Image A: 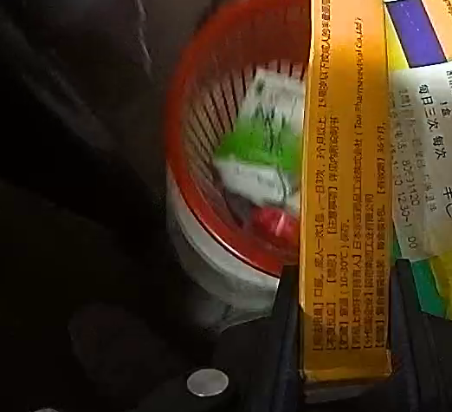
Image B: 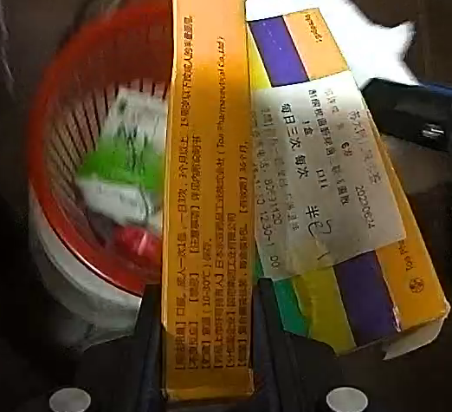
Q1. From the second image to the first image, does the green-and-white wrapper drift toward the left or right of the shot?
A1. Right

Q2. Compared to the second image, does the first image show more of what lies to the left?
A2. Yes

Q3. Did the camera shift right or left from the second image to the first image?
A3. Left

